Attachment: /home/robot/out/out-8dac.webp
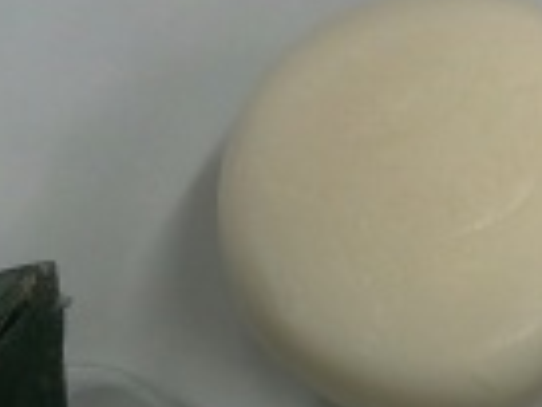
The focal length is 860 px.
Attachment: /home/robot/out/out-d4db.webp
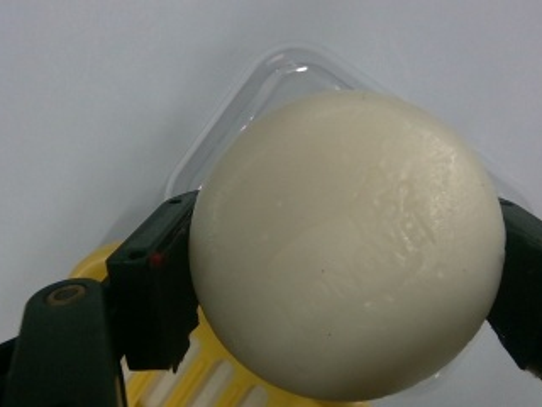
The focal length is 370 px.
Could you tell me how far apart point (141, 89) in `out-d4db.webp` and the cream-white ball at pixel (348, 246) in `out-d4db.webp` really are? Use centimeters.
My estimate is 14.4 centimeters.
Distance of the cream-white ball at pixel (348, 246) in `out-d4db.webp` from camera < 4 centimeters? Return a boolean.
false
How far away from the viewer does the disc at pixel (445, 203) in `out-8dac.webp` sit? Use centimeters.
Close to 12.2 centimeters.
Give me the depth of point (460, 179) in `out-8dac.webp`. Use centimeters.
It's about 12.3 centimeters away.
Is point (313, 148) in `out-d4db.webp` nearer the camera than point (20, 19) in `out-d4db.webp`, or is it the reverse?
Point (313, 148) in `out-d4db.webp`, by the look of it.
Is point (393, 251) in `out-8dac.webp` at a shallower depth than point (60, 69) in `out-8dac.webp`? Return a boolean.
true
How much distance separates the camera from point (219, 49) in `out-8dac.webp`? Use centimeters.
17.5 centimeters.
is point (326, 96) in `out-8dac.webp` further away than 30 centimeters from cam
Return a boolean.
false
